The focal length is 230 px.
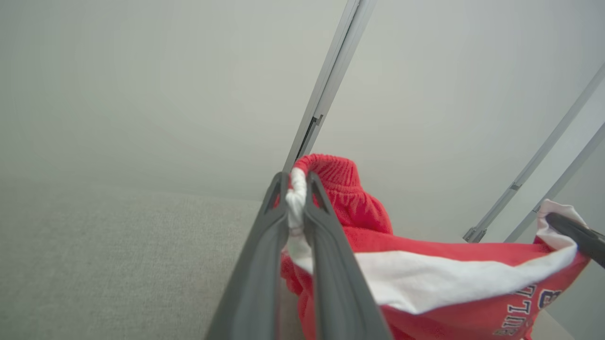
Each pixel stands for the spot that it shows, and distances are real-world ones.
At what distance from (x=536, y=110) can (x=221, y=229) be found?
1.267m

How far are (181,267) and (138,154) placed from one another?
463 mm

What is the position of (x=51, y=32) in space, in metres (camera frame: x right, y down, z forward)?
(-0.511, -0.264, 0.436)

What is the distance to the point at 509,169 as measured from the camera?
105.2 cm

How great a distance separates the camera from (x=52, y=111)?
49.9 centimetres

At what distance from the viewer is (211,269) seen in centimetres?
27.3

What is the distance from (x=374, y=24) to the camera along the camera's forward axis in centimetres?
60.0

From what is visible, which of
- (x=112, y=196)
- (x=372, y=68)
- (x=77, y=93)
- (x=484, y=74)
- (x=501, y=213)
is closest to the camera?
(x=112, y=196)

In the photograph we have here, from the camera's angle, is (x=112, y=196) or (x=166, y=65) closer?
(x=112, y=196)

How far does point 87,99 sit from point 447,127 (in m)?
1.068

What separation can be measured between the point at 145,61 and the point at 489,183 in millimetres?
1386

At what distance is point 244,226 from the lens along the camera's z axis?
363 millimetres

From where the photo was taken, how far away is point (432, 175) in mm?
932

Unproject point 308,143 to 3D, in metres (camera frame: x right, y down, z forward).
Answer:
(0.020, -0.060, 0.721)

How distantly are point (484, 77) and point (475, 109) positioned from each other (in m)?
0.113

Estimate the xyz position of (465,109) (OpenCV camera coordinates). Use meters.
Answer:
(0.582, -0.190, 0.814)

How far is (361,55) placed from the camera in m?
0.631

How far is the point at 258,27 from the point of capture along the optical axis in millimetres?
536

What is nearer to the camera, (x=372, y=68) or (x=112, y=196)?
(x=112, y=196)

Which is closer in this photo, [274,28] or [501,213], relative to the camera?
[274,28]

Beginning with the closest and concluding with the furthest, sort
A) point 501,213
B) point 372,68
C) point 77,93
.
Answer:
1. point 77,93
2. point 372,68
3. point 501,213

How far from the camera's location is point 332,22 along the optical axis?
574 millimetres

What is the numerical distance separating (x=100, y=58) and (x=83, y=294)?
50.3cm
